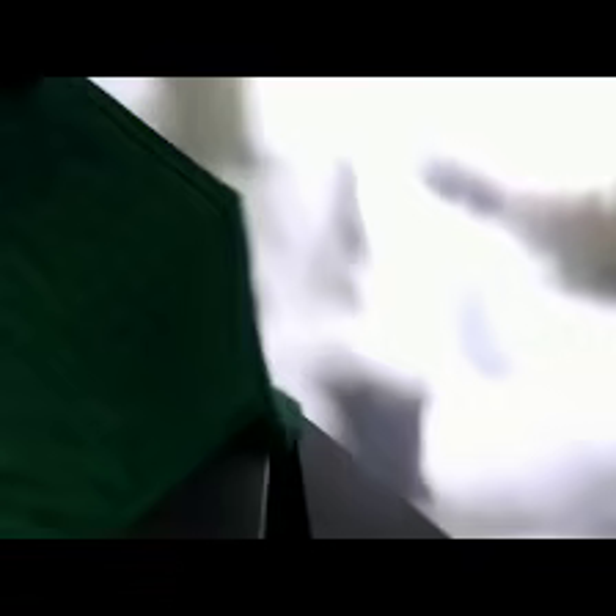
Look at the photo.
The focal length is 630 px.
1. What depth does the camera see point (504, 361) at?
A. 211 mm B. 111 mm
A
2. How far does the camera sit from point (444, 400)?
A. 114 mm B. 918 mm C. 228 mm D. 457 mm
C
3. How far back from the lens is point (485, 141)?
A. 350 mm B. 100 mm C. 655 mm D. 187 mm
D
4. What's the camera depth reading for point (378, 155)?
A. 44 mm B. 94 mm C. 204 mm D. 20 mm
C
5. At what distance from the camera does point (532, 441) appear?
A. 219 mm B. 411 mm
A
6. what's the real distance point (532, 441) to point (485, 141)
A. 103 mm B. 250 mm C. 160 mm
A
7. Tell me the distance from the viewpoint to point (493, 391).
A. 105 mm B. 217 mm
B
